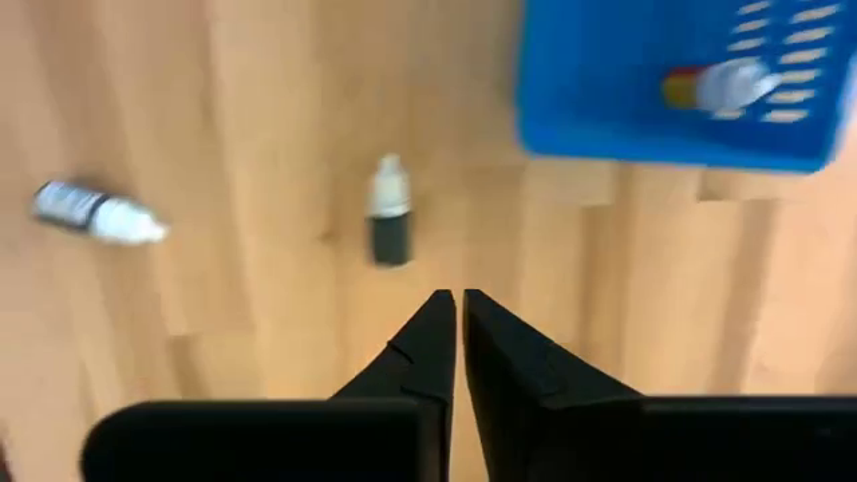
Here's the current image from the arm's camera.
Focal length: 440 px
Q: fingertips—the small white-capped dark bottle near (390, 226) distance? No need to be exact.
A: Approx. 9 centimetres
